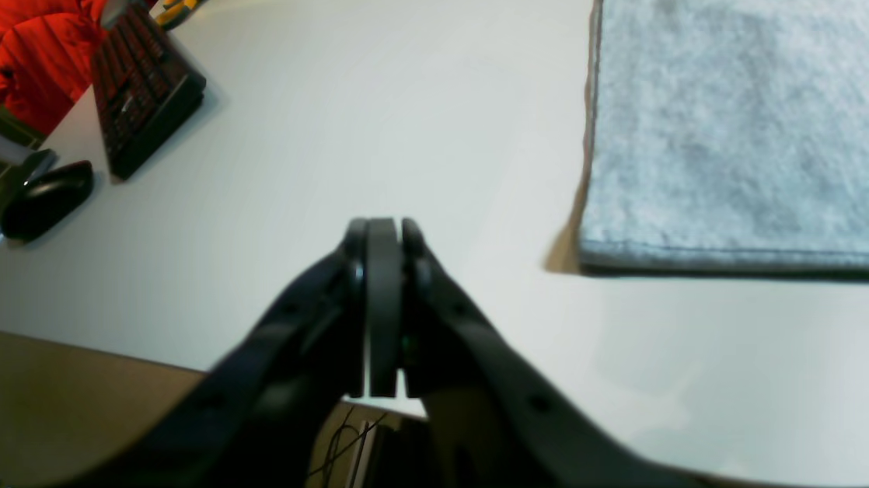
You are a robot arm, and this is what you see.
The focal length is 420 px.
> The length of the mouse is what? Roughly is fine.
It's 11 cm long.
> The mouse — how wide is it in reality? Roughly is fine.
Just about 5 cm.
> The black keyboard — depth? Roughly is fine.
I'd estimate 42 cm.
